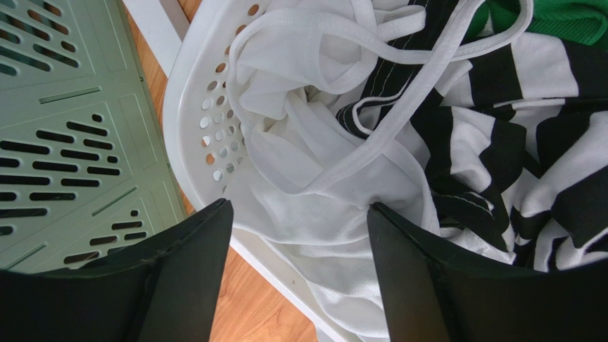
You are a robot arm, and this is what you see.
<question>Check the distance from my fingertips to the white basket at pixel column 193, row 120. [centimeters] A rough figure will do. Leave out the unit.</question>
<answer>8</answer>
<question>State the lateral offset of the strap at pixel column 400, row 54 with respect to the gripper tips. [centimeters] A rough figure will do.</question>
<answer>4 to the right</answer>
